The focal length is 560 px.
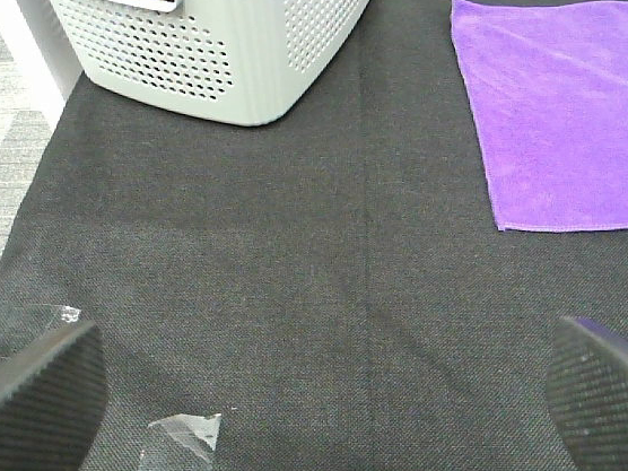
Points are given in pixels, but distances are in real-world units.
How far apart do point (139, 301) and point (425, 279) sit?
0.218 meters

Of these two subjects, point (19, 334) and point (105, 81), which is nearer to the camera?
point (19, 334)

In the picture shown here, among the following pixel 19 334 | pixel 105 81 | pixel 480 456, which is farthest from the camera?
pixel 105 81

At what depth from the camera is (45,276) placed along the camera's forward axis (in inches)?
17.61

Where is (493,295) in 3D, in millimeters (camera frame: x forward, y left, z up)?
(415, -133, -44)

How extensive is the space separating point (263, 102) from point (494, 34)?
0.282 metres

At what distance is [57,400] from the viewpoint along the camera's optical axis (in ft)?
0.337

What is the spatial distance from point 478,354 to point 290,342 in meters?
0.131

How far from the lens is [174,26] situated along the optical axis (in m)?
0.458

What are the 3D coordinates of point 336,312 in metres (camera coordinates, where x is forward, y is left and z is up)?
(0.414, -0.016, -0.057)

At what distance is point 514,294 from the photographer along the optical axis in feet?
1.360

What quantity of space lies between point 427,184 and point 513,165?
0.080 metres

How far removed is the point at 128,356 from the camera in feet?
1.320

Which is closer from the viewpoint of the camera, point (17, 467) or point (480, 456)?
point (17, 467)

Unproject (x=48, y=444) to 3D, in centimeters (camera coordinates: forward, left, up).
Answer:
(10.0, 4.6, -3.6)

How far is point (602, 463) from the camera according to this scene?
0.103m

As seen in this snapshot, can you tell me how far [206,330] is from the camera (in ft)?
1.349

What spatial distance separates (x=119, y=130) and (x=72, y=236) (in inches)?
5.07

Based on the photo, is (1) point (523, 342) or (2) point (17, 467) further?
(1) point (523, 342)

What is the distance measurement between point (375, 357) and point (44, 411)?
310 mm

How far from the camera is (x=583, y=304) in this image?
40.6 cm

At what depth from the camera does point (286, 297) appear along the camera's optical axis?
1.390 feet

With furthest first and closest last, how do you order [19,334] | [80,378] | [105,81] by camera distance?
[105,81]
[19,334]
[80,378]
